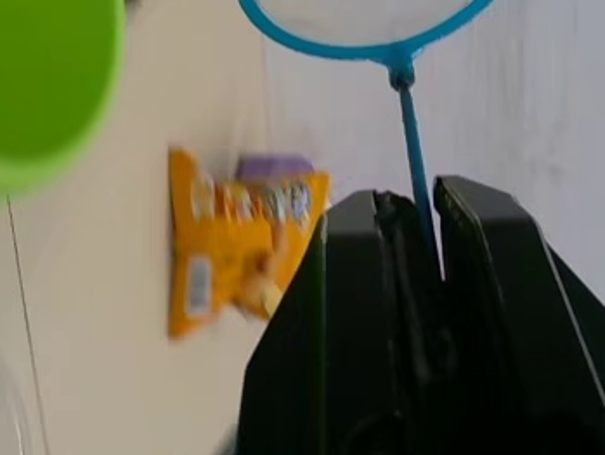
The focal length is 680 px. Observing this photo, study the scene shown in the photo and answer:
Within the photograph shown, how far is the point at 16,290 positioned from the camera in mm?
345

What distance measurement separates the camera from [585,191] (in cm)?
71.4

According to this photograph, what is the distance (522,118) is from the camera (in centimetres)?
70.7

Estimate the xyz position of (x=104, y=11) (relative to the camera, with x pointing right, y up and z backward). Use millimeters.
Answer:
(-66, 72, -229)

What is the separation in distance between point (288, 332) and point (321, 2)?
0.388 ft

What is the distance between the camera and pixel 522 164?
2.355 ft

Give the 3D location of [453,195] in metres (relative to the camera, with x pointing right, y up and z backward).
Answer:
(0.018, 0.004, -0.078)

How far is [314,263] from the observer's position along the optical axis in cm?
7.2

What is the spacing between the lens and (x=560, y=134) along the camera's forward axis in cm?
70.5

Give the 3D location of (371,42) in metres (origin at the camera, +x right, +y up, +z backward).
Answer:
(0.016, 0.044, -0.159)

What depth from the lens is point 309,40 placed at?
0.539 feet

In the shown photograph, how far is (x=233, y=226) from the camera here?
504mm

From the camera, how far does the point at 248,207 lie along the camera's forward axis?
51.8cm
